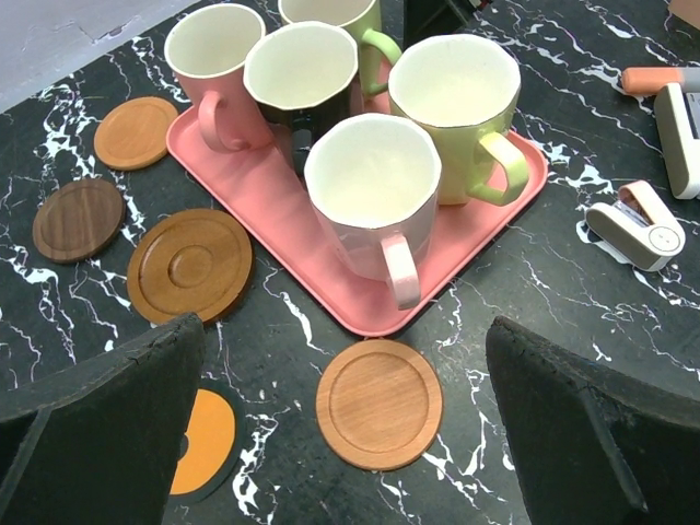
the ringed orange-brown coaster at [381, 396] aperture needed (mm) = 88
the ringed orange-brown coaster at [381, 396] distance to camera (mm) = 334
